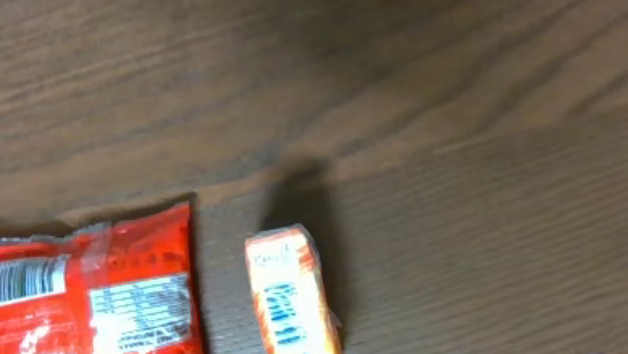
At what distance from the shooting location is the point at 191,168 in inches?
10.26

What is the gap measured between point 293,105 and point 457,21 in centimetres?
9.1

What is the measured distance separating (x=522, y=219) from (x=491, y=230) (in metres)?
0.016

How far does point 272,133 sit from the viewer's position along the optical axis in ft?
0.860

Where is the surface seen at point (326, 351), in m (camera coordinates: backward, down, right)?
(-0.204, 0.070, 0.005)

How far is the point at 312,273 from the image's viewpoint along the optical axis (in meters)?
0.204

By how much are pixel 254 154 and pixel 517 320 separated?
153 mm

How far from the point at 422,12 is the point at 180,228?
0.521ft

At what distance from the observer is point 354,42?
0.265 m

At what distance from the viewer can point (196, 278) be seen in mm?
256

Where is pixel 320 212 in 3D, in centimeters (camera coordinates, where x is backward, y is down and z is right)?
(-25.9, 1.8, 0.3)

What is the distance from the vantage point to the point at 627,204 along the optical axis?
0.849 feet

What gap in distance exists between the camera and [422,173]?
0.854 feet

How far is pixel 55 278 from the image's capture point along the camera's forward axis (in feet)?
0.744

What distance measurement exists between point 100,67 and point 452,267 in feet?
0.662

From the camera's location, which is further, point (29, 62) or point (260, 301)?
point (29, 62)

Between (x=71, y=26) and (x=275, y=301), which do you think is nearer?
(x=275, y=301)

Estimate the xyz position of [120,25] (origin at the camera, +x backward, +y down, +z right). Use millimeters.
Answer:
(-266, -76, -97)

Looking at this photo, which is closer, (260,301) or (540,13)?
(260,301)

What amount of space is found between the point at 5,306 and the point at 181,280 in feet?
0.258

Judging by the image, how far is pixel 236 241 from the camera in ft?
0.846
